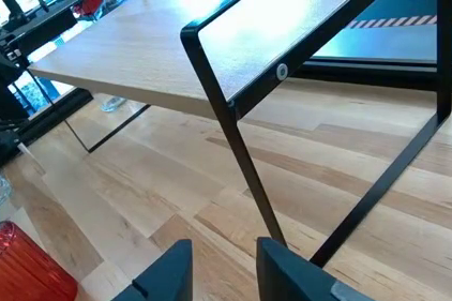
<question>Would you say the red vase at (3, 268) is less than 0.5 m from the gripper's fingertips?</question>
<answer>Yes.</answer>
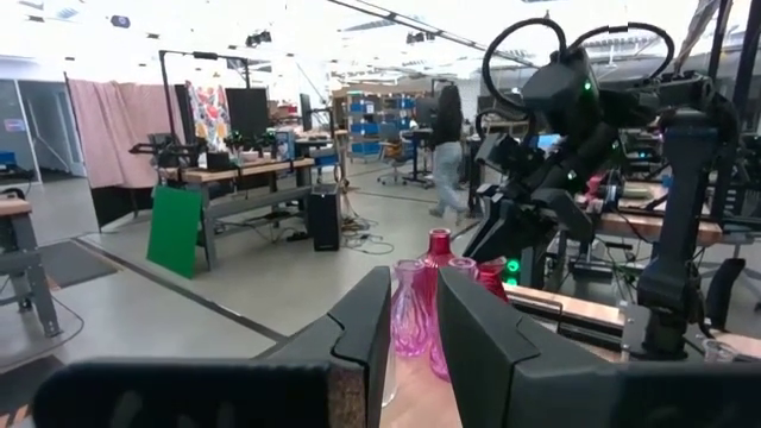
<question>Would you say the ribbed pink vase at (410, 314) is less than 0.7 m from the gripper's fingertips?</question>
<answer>Yes.</answer>
